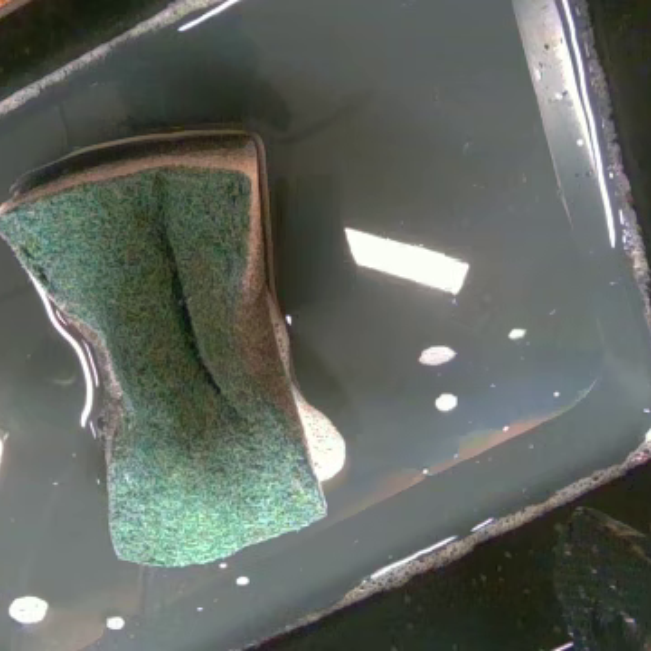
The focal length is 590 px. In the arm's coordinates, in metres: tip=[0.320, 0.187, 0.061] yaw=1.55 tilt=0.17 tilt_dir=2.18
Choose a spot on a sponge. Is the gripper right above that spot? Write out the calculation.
Sponge: pixel (181, 344)
Spot straight below the gripper: (249, 436)
Error right in the image ~ -0.013 m
Error up in the image ~ 0.021 m
Image right, in the arm's axes = (cos(yaw), sin(yaw)) = (cos(1.55), sin(1.55)) = (0.021, 1.000)
Image up, in the arm's axes = (-sin(yaw), cos(yaw)) = (-1.000, 0.021)
Move = error right * image right + error up * image up = -0.013 * (0.021, 1.000) + 0.021 * (-1.000, 0.021) = (-0.021, -0.013) m
Target = tip + move = (0.320, 0.187) + (-0.021, -0.013) = (0.299, 0.174) m
Length of the move = sqrt((-0.021)**2 + (-0.013)**2) = 0.025 m
Lined up (within 0.02 m)? 0.025 >= 0.02, so no
